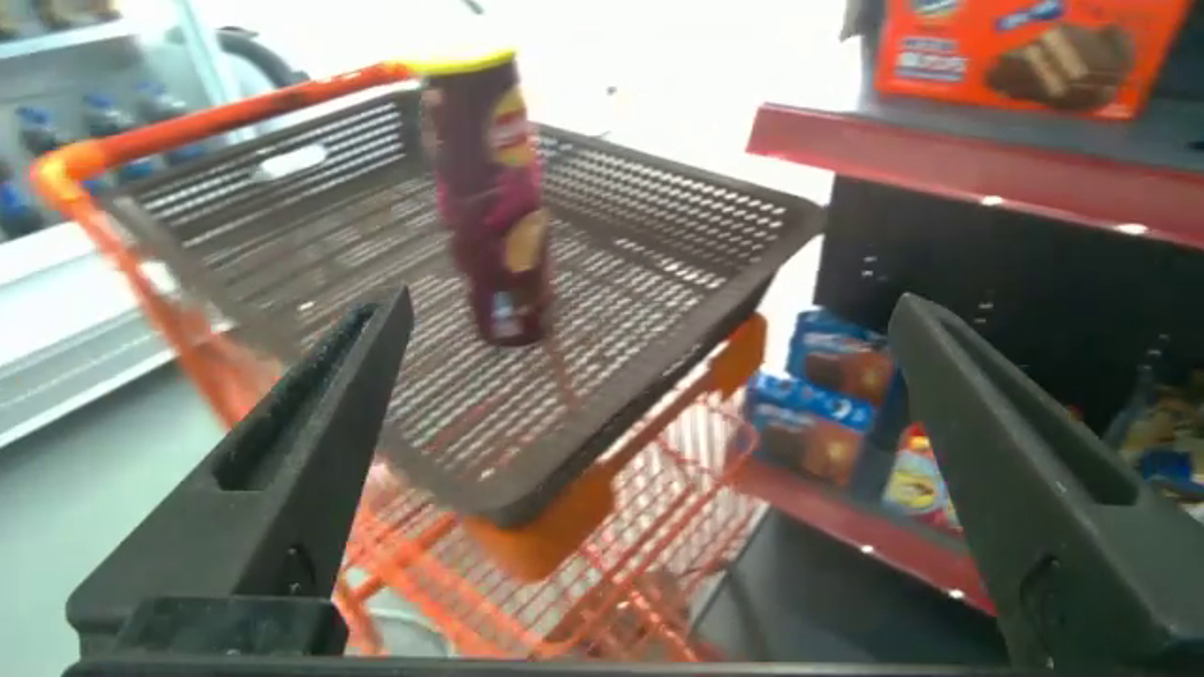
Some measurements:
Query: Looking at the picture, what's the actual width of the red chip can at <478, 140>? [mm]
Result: 59 mm
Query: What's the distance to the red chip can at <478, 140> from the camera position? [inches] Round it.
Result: 13 in
